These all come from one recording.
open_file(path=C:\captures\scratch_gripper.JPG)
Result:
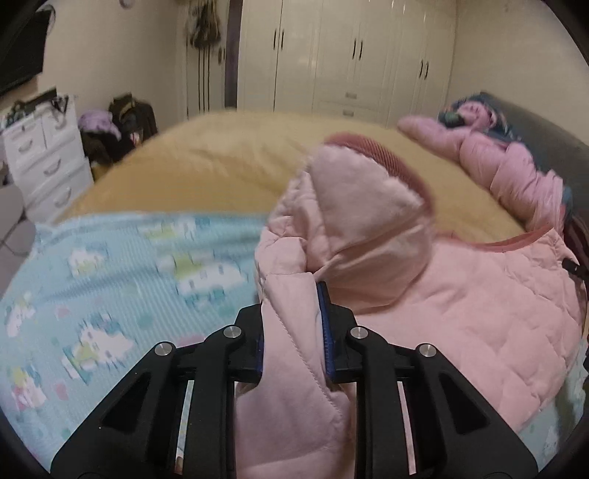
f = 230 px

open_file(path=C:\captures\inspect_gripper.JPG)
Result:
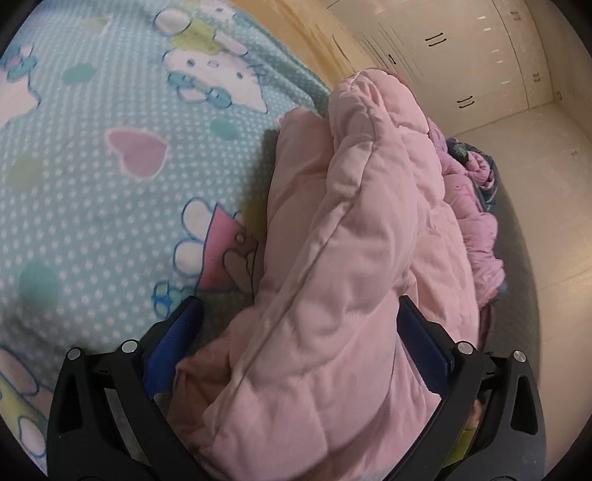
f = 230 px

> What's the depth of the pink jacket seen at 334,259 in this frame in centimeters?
around 8 centimetres
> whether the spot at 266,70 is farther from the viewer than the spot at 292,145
yes
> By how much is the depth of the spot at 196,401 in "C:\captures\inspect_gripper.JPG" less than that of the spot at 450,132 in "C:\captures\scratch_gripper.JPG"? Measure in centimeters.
89 centimetres
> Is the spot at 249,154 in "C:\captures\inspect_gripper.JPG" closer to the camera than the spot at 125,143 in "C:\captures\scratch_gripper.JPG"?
yes
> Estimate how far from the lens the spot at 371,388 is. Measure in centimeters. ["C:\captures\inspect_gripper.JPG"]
around 9 centimetres
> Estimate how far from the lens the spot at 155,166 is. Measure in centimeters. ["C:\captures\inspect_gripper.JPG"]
around 10 centimetres
